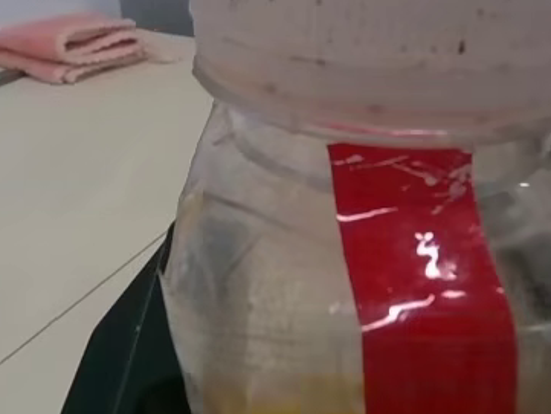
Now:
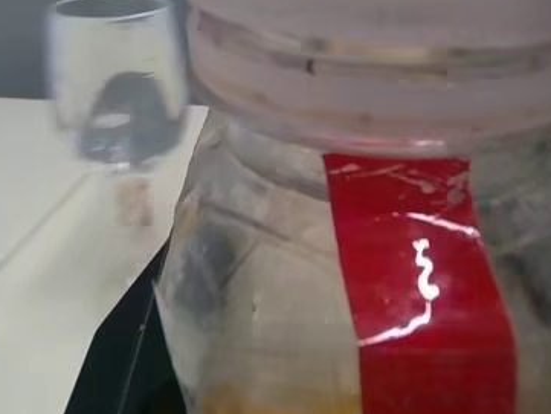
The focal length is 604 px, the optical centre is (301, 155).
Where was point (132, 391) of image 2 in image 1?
on the gripper
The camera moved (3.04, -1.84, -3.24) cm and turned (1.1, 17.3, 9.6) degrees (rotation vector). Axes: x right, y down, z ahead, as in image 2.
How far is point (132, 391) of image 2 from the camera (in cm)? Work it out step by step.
In image 1: it moves with the camera, so can't triangulate
Depth by eye ≈ 6.0 cm
